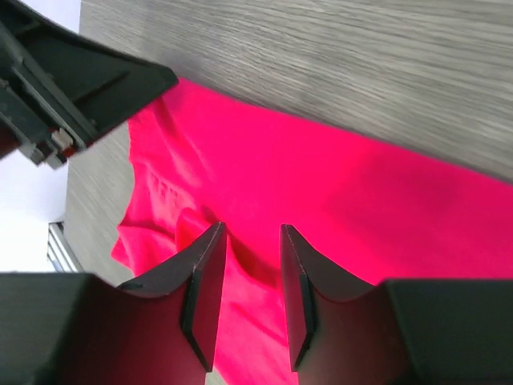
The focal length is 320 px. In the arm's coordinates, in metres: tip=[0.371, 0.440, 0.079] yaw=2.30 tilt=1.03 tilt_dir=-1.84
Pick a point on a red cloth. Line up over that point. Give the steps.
Red cloth: at (390, 212)
Where the gripper would land: (312, 217)
Offset right in the picture ≈ 0.046 m
Offset up in the picture ≈ 0.008 m
Picture right, in the arm's axes = (cos(yaw), sin(yaw)) = (cos(2.30), sin(2.30)) = (-0.666, 0.746)
Picture up, in the arm's axes = (-sin(yaw), cos(yaw)) = (-0.746, -0.666)
Move = offset right × picture right + offset up × picture up = 0.046 × (-0.666, 0.746) + 0.008 × (-0.746, -0.666) = (-0.037, 0.029) m
Target = tip + move = (0.371, 0.440) + (-0.037, 0.029) = (0.334, 0.469) m
Distance to move = √((-0.037)² + 0.029²) = 0.047 m
Lined up before the move (within 0.02 m)? 0.047 ≥ 0.02, so no
